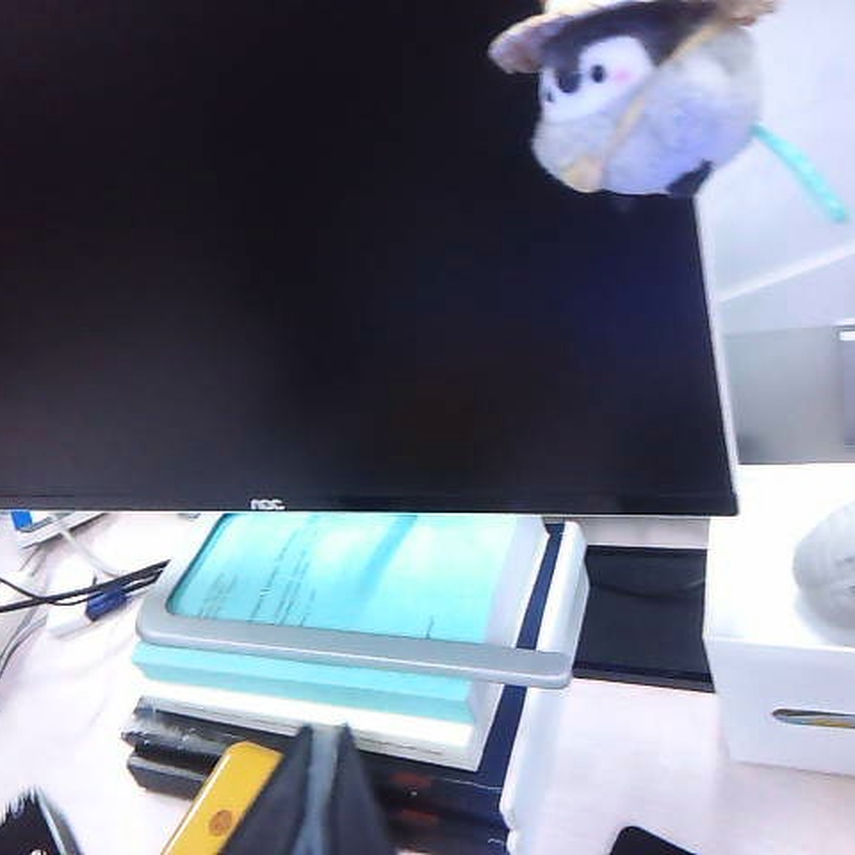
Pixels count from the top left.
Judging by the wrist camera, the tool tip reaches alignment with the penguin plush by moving up.
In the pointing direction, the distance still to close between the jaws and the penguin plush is 158mm.
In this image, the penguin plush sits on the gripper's right.
